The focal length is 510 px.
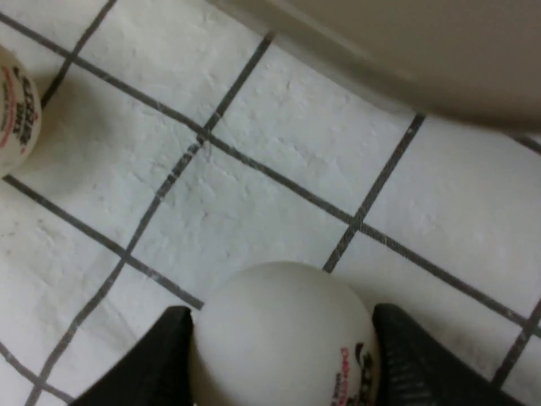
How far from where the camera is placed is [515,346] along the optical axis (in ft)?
0.40

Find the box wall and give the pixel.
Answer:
(456, 57)

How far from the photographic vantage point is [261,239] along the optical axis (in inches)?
5.28

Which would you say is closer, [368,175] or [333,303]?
[333,303]

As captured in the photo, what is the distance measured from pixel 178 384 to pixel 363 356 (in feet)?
0.12

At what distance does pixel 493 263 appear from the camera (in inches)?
5.01

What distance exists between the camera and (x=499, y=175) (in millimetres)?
132

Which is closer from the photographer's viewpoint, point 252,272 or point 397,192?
point 252,272

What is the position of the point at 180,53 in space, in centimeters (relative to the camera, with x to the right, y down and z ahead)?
(-2.6, -4.3, 14.8)

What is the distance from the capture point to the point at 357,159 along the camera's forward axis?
0.14 metres

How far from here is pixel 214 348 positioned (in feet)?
0.32

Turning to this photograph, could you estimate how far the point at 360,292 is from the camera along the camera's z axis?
0.423ft

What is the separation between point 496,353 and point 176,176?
0.304ft

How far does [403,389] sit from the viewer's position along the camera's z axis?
0.09m

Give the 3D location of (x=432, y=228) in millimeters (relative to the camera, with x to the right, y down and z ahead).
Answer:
(41, 6, 130)

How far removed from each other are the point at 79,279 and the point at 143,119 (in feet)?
0.16

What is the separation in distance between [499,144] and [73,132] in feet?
0.38
